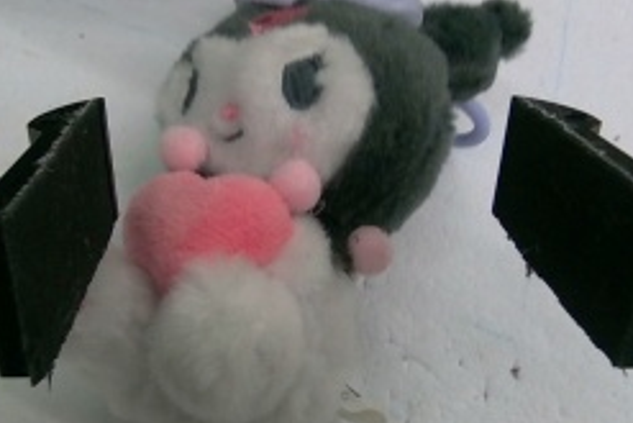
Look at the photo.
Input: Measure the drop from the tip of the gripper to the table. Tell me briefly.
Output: To bring its tips level with the table, the hand must descend 4 centimetres.
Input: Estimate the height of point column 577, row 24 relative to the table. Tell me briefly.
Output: Relative to the table, the height of point column 577, row 24 is 0 centimetres.
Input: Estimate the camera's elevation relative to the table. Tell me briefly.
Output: The camera is 14 centimetres above the table.
